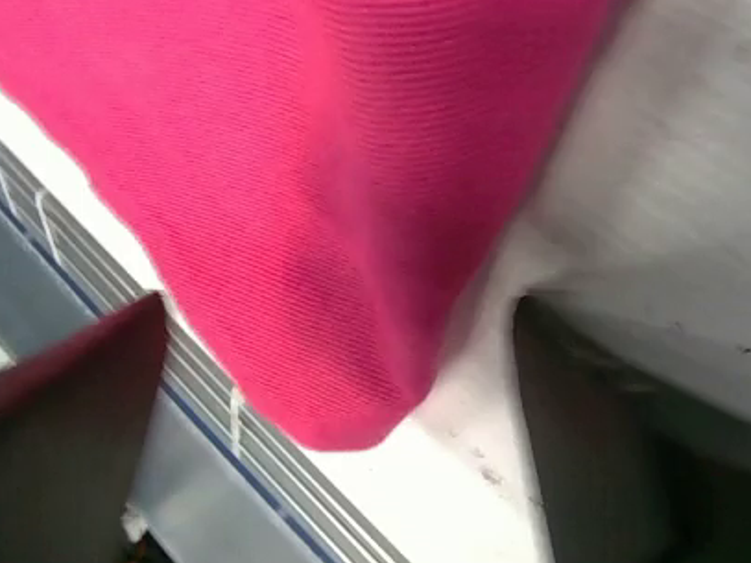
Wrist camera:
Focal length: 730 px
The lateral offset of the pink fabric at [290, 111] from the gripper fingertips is 11 millimeters left.
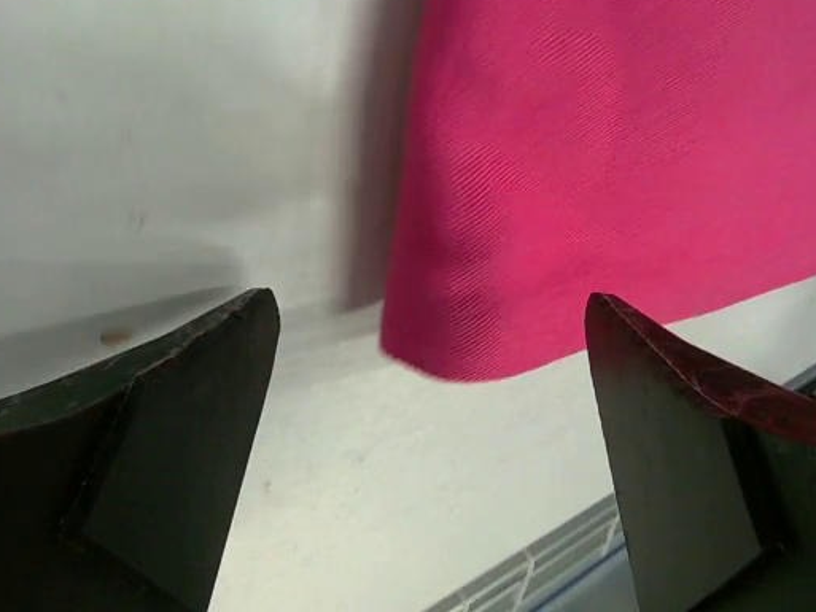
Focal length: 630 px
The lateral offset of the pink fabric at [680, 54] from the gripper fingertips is 75 millimeters right.
